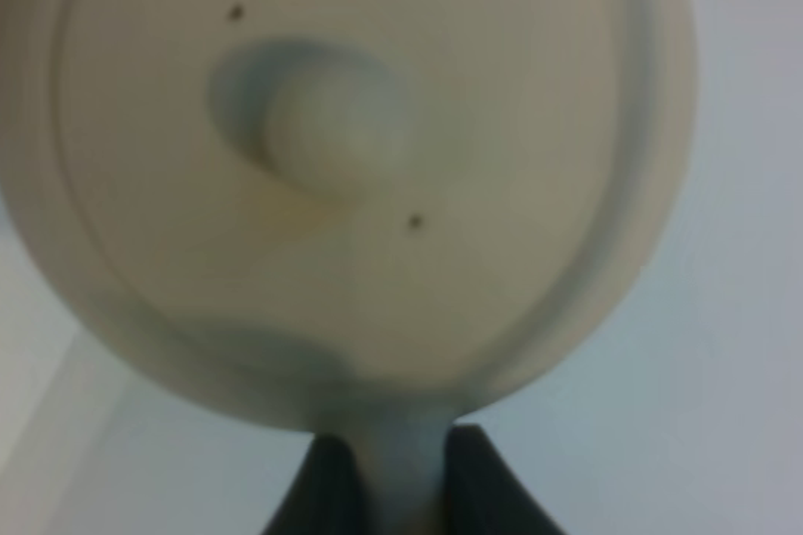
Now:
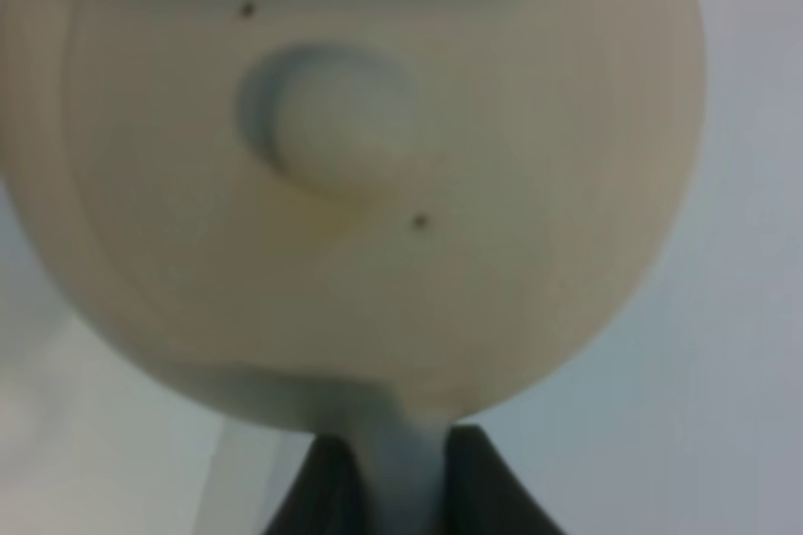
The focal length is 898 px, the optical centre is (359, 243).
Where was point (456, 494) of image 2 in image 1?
on the gripper
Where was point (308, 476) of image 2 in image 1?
on the gripper
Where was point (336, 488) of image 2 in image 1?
on the gripper
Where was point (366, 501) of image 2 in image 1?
on the gripper
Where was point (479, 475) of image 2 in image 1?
on the gripper
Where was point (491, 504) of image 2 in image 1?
on the gripper
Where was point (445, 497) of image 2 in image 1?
on the gripper
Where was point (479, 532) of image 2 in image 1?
on the gripper
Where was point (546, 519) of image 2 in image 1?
on the gripper
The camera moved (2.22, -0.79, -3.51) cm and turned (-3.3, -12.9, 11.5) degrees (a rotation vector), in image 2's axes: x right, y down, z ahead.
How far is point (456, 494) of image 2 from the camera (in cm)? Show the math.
Match in image 1: it moves with the camera, so can't triangulate
Depth ≈ 10.0 cm
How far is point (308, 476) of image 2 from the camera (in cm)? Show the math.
Match in image 1: it moves with the camera, so can't triangulate
Depth ≈ 10.2 cm
